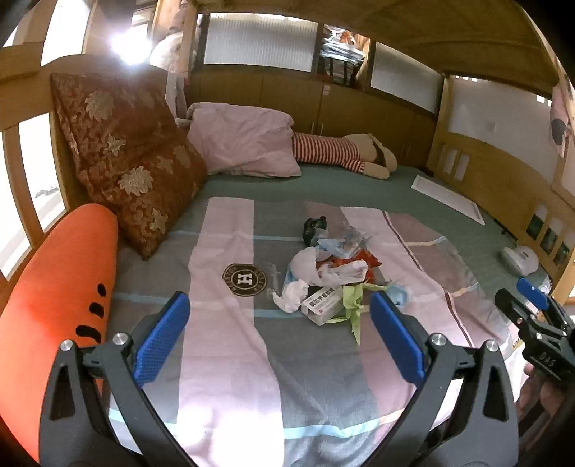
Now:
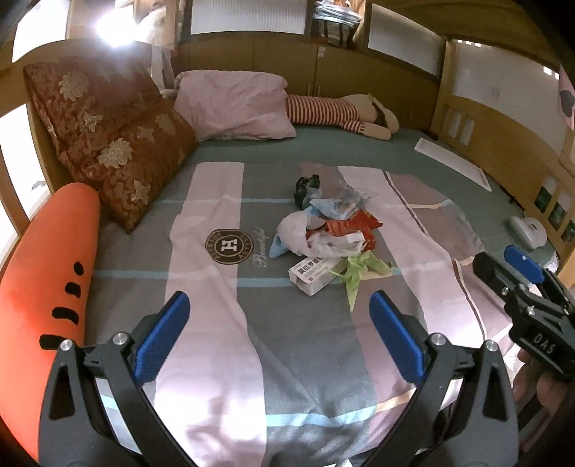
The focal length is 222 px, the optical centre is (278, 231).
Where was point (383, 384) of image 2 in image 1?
[385, 400]
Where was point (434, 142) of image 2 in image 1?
[430, 179]
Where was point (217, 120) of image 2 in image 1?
[227, 154]
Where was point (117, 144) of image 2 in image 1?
[138, 171]
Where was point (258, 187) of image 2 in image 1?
[269, 225]
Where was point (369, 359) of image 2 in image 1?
[371, 378]
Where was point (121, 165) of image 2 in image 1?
[142, 193]
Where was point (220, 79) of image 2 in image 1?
[231, 113]
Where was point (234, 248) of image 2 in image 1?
[250, 282]
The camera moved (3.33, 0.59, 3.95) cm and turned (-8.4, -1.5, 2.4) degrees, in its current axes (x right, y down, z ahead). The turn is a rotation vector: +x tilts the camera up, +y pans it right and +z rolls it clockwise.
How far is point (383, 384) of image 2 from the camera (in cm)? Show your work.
Same point in image 1: (385, 400)
Lens distortion: too large to triangulate
Depth ≈ 20.0 cm
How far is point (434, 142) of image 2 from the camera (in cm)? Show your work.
Same point in image 1: (430, 179)
Lens distortion: too large to triangulate
Depth ≈ 114.7 cm
